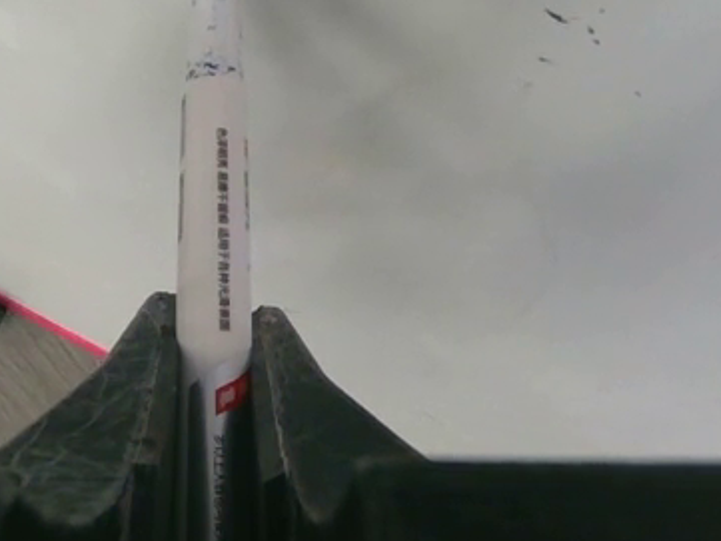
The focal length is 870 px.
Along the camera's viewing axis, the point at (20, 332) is 34.1 centimeters out.
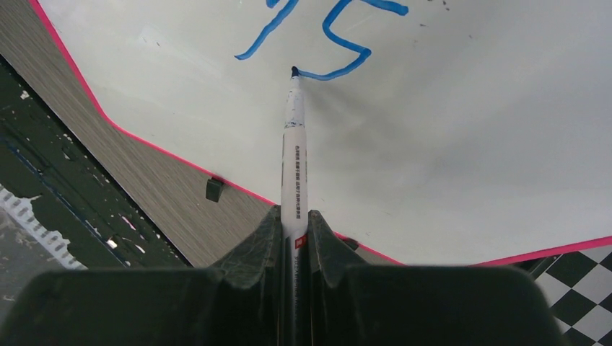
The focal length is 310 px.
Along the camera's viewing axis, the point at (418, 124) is 14.7 centimeters out.
